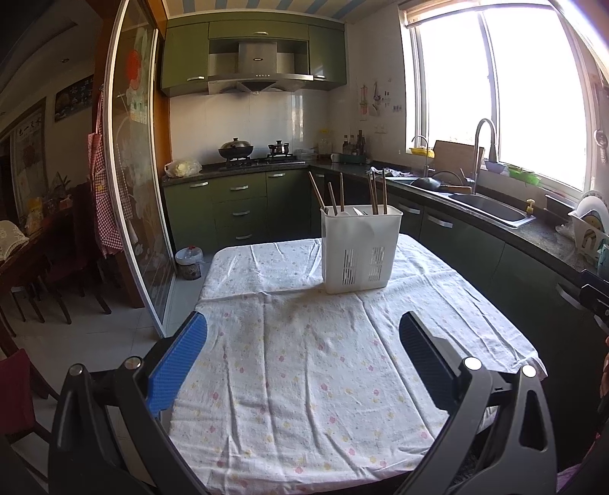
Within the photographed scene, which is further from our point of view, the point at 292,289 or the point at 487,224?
the point at 487,224

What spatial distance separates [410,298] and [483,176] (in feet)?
3.698

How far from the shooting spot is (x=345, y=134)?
2.172 meters

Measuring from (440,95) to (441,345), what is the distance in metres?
1.889

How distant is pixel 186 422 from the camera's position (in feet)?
0.660

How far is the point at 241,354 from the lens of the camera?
313mm

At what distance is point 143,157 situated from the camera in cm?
122.0

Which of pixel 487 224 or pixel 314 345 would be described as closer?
pixel 314 345

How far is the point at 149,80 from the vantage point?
3.683 ft

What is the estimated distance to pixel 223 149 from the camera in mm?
1847

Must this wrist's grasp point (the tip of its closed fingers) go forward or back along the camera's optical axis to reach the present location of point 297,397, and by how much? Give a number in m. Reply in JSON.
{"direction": "forward", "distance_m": 0.119}

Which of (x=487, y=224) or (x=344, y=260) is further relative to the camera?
(x=487, y=224)

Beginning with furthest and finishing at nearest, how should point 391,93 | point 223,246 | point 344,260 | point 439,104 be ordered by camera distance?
point 223,246, point 391,93, point 439,104, point 344,260

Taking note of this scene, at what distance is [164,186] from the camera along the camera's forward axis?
1.599m

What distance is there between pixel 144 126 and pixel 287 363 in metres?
1.707

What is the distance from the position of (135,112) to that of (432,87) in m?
2.067

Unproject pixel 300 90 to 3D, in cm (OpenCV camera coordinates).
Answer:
(-2.2, -171.0, 209.7)

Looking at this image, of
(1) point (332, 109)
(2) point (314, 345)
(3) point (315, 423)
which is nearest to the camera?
(3) point (315, 423)

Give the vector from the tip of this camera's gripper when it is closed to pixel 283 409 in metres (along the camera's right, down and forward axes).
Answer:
(-0.022, 0.156, 0.103)

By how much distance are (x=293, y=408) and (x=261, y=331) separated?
0.481 feet

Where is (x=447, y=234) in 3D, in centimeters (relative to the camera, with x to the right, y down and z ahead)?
(56.5, -5.9, 78.6)

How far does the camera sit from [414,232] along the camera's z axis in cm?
96.9

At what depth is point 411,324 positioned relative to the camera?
92 millimetres

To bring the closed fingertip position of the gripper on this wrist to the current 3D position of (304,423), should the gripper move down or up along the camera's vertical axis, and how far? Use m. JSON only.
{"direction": "down", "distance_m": 0.165}

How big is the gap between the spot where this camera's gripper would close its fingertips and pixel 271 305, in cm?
29.9

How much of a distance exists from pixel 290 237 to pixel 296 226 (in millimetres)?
114

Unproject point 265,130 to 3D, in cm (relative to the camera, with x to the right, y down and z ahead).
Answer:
(-38.1, -124.3, 219.7)
